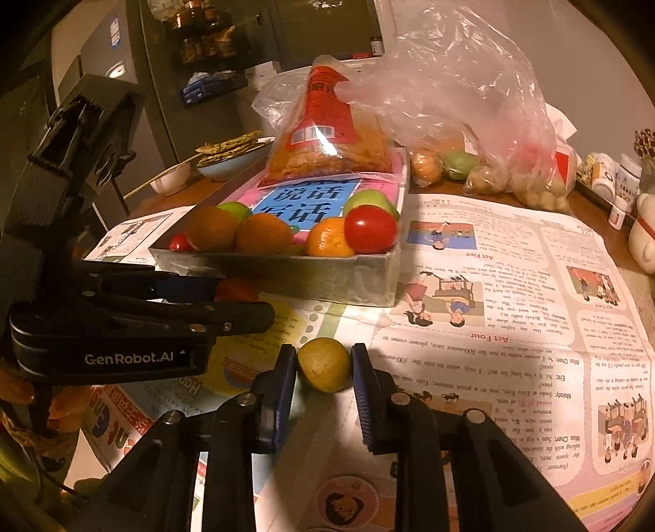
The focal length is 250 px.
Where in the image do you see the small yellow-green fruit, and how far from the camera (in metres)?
[324,363], 0.105 metres

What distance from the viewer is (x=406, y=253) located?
191mm

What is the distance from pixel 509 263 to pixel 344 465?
0.18m

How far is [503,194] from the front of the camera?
0.789ft

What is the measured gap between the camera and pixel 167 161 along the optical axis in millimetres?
775

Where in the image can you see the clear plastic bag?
(471,123)

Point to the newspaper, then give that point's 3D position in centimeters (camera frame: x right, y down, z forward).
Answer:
(512,311), at (12.3, 1.7, 13.1)

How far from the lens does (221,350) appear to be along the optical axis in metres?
0.15

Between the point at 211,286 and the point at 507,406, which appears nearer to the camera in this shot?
the point at 507,406

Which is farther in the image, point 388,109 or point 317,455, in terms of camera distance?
point 388,109

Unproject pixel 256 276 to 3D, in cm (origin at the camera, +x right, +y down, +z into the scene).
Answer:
(-4.7, -0.6, 16.8)

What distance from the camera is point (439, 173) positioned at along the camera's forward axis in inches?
10.26

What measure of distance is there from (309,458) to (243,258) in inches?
4.80

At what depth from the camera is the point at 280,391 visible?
8.4 cm

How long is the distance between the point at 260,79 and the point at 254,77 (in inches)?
1.71

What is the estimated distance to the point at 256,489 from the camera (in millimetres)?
87

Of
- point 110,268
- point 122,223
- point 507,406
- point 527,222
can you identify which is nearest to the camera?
point 507,406

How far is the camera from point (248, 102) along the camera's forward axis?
1.09 m

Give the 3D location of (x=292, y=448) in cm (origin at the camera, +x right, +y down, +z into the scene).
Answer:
(-1.6, 7.8, 10.2)

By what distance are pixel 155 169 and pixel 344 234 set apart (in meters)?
1.07
